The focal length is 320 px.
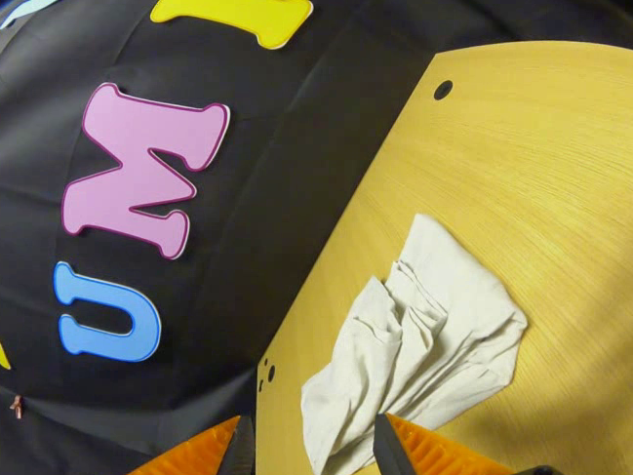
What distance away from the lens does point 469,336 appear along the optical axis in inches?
9.20

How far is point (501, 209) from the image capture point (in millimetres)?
289

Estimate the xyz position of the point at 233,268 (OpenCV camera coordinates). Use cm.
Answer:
(-18.2, 7.5, 66.5)

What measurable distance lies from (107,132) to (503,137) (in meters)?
0.632

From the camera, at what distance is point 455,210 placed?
0.365m

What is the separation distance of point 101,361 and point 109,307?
0.739 feet

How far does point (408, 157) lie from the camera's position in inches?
20.93

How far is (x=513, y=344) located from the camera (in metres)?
0.206

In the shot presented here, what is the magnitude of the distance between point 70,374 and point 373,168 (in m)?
1.044

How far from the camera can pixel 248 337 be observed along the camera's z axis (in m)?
0.754

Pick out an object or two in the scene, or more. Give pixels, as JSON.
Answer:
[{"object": "trousers", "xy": [419, 341]}]

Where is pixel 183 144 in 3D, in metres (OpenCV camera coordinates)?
(-0.240, -0.204, 0.522)

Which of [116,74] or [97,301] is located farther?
[97,301]

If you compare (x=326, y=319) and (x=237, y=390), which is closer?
(x=326, y=319)

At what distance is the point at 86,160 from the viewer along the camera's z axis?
0.466 meters

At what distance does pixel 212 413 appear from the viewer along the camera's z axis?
2.589 feet

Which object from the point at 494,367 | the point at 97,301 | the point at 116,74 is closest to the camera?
the point at 494,367

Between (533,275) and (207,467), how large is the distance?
27.7 cm
